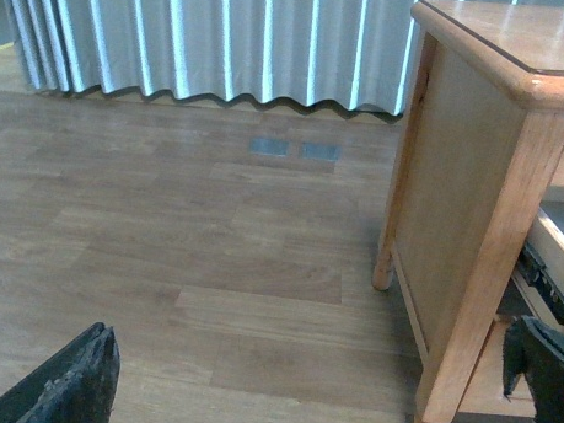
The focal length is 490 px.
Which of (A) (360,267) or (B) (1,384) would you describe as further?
(A) (360,267)

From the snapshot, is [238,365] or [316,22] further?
[316,22]

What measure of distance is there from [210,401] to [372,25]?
5.041 feet

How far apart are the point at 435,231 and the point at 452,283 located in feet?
0.41

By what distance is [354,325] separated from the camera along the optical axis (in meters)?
0.89

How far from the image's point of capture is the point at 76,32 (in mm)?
1880

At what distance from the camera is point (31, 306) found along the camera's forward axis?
2.927 feet

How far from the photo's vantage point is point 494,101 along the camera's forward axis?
0.47 m

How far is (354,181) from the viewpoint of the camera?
1.44m

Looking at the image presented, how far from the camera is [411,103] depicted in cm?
77.3

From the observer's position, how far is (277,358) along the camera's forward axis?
81.0 centimetres

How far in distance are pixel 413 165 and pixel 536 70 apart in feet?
1.38

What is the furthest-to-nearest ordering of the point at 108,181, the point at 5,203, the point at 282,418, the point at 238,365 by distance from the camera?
the point at 108,181, the point at 5,203, the point at 238,365, the point at 282,418

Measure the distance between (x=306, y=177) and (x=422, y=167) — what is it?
0.72 m

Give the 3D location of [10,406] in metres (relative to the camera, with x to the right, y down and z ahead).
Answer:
(-0.040, 0.029, 0.068)

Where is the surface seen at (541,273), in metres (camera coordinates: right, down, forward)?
(0.228, 0.055, 0.435)

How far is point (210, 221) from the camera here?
47.37 inches

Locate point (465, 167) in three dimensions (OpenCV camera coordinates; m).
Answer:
(0.198, -0.047, 0.542)

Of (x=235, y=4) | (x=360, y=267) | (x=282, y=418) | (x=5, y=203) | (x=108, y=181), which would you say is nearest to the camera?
(x=282, y=418)

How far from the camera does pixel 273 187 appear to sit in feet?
4.54

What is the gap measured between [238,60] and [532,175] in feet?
5.34

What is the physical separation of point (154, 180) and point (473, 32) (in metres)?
1.05

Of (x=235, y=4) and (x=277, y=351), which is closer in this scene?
(x=277, y=351)
